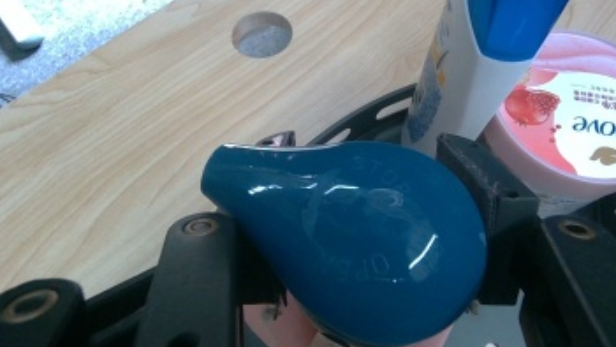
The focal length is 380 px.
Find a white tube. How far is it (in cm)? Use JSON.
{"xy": [476, 46], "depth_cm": 13.8}
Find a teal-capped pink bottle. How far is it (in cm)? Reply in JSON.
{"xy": [354, 231], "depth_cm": 7.2}
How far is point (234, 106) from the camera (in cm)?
28.5
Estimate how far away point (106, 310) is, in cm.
6.6
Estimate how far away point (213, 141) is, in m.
0.272
